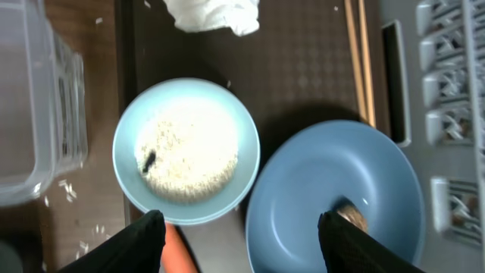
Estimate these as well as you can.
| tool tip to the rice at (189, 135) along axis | 14 cm |
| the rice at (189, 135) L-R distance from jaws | 5 cm to the left |
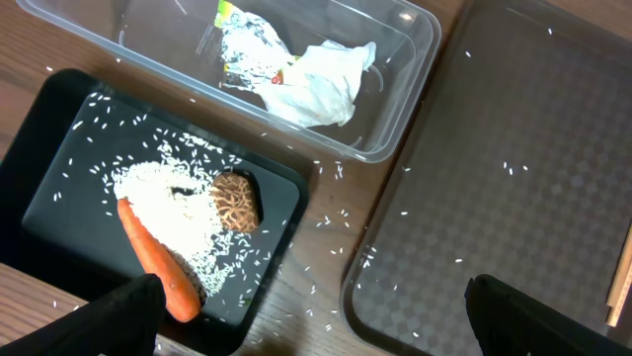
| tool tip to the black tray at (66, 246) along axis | 19 cm |
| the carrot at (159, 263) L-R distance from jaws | 15 cm to the left |
